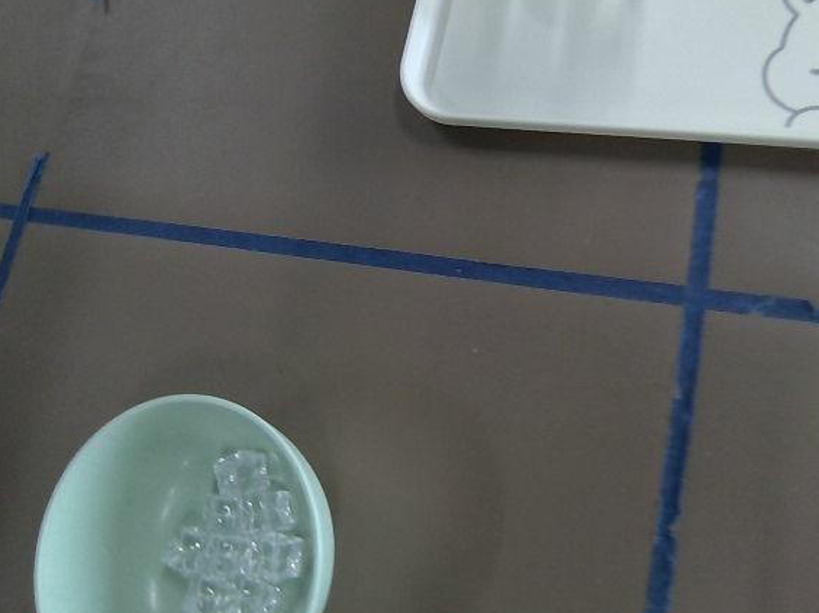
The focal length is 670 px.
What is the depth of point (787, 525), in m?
0.277
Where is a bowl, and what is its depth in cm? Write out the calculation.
Position in the image: (99, 564)
Endpoints: (38, 536), (334, 536)
Size in the image = 334 - 38 = 296 px
Physical size ~ 13.2 cm
Distance = focal length * physical size / size in the image = 670 * 13.2 / 296 = 29.9 cm
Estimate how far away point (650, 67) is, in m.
0.337
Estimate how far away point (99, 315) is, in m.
0.385
